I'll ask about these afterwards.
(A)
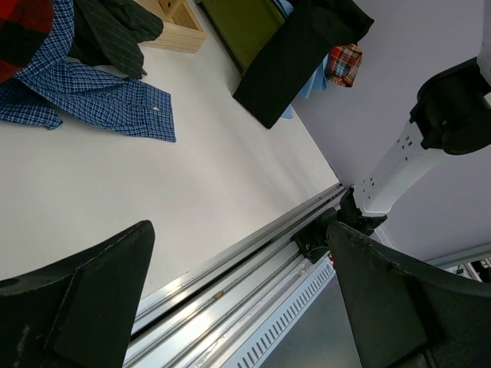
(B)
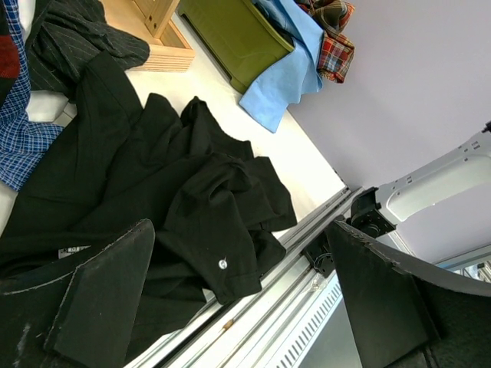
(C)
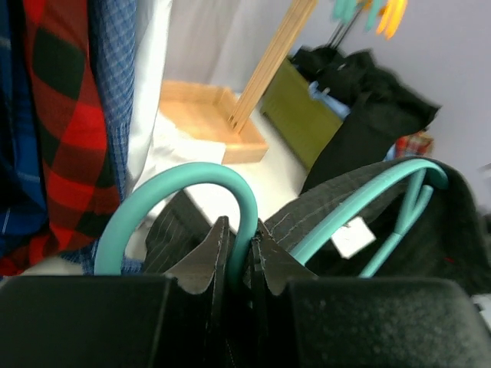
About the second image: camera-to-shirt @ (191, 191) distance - 35.2cm
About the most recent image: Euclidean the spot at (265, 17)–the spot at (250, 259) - 81.1cm
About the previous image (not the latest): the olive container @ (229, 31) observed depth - 71.1cm
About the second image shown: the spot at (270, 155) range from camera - 70.1cm
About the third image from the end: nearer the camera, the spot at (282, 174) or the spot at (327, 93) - the spot at (282, 174)
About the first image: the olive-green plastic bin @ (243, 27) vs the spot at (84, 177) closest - the spot at (84, 177)
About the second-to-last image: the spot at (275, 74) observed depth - 71.1cm
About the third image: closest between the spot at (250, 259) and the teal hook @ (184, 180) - the teal hook @ (184, 180)
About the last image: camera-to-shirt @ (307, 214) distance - 17.6cm
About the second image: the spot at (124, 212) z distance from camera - 35.4cm
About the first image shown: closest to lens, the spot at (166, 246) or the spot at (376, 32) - the spot at (166, 246)
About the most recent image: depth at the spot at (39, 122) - 23.3cm
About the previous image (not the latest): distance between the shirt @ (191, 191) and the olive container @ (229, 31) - 52.3cm
